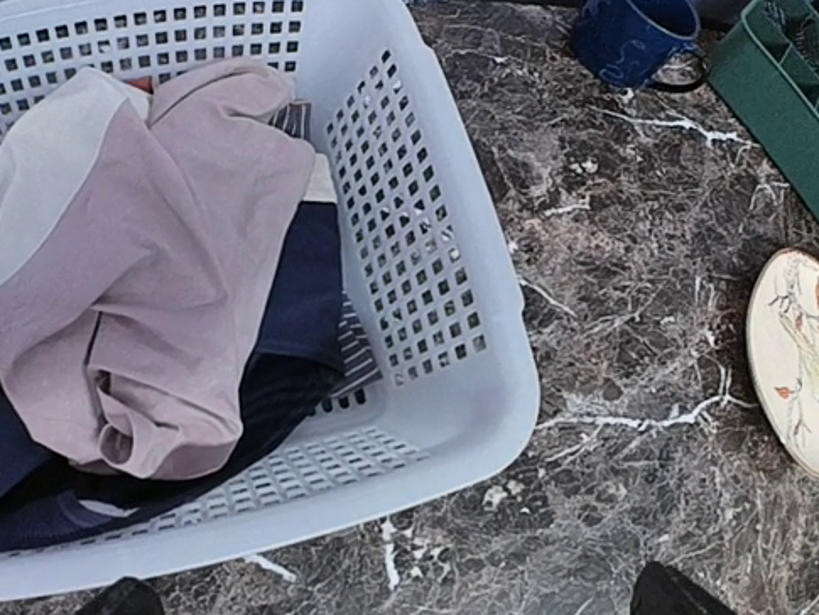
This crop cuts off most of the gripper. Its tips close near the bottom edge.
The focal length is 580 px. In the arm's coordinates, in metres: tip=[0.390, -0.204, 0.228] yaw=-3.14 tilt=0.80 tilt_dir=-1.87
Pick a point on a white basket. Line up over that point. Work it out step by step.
White basket: pixel (434, 323)
Going straight down, the gripper lands at: (280, 538)
Gap right in the picture: about 0.064 m
Gap up in the picture: about 0.104 m
Picture right, in the arm's axes = (cos(yaw), sin(yaw)) = (cos(-3.14), sin(-3.14)) = (-1.000, -0.002)
Picture up, in the arm's axes = (-sin(yaw), cos(yaw)) = (0.002, -1.000)
Move = gap right * picture right + gap up * picture up = 0.064 * (-1.000, -0.002) + 0.104 * (0.002, -1.000) = (-0.064, -0.104) m
New position = tip + move = (0.390, -0.204) + (-0.064, -0.104) = (0.326, -0.308) m
Distance to move = sqrt((-0.064)^2 + (-0.104)^2) = 0.122 m
Lined up before the move (within 0.02 m)? 0.122 >= 0.02, so no
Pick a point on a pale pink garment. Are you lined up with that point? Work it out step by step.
Pale pink garment: pixel (149, 288)
Going straight down, the gripper lands at: (280, 538)
Gap right in the picture: about -0.066 m
Gap up in the picture: about 0.103 m
Picture right, in the arm's axes = (cos(yaw), sin(yaw)) = (cos(-3.14), sin(-3.14)) = (-1.000, -0.002)
Picture up, in the arm's axes = (-sin(yaw), cos(yaw)) = (0.002, -1.000)
Move = gap right * picture right + gap up * picture up = -0.066 * (-1.000, -0.002) + 0.103 * (0.002, -1.000) = (0.066, -0.103) m
New position = tip + move = (0.390, -0.204) + (0.066, -0.103) = (0.456, -0.307) m
Distance to move = sqrt(0.066^2 + (-0.103)^2) = 0.122 m
Lined up (within 0.02 m)? 0.122 >= 0.02, so no
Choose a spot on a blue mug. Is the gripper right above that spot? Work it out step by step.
Blue mug: pixel (634, 19)
Going straight down, the gripper lands at: (280, 538)
Gap right in the picture: about 0.237 m
Gap up in the picture: about 0.354 m
Picture right, in the arm's axes = (cos(yaw), sin(yaw)) = (cos(-3.14), sin(-3.14)) = (-1.000, -0.002)
Picture up, in the arm's axes = (-sin(yaw), cos(yaw)) = (0.002, -1.000)
Move = gap right * picture right + gap up * picture up = 0.237 * (-1.000, -0.002) + 0.354 * (0.002, -1.000) = (-0.236, -0.354) m
New position = tip + move = (0.390, -0.204) + (-0.236, -0.354) = (0.154, -0.558) m
Distance to move = sqrt((-0.236)^2 + (-0.354)^2) = 0.425 m
Lined up (within 0.02 m)? 0.425 >= 0.02, so no
